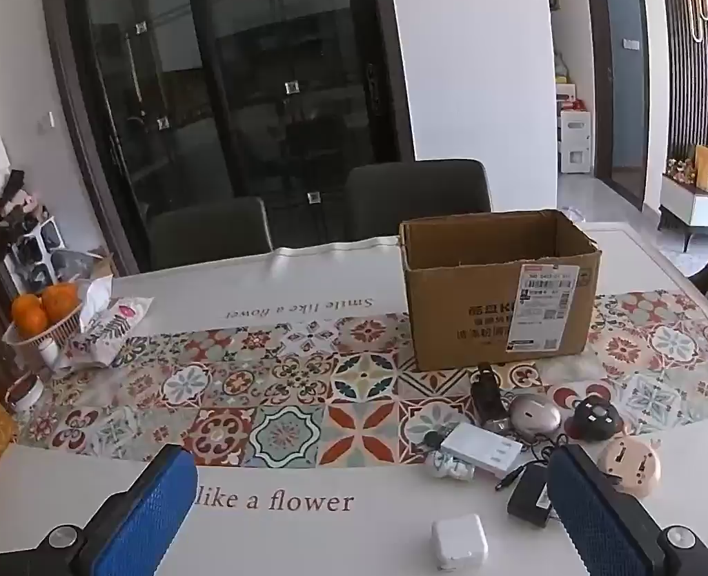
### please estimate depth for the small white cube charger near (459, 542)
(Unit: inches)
11.9 inches

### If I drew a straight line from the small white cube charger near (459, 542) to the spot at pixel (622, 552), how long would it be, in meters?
0.294 meters

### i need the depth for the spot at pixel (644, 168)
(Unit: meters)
2.420 meters

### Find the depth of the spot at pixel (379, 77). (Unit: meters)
1.538 meters

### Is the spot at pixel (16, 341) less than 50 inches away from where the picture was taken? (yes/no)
yes

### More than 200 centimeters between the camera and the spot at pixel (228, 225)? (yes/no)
no

